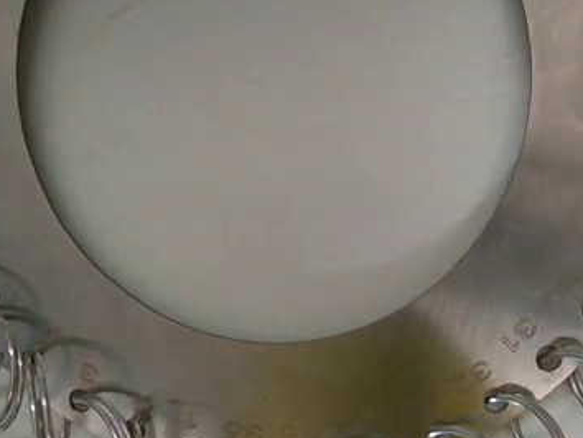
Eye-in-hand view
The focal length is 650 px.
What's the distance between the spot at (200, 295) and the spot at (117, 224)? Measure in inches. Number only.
0.8
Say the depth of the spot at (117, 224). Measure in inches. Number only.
4.8
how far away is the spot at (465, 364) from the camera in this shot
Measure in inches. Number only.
4.3
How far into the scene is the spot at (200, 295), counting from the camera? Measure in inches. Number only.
4.7
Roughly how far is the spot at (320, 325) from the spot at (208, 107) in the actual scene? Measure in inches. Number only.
1.7
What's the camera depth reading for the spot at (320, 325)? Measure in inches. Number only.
4.5
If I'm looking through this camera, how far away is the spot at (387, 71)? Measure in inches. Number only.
4.4
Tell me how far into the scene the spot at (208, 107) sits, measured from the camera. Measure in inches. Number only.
4.6
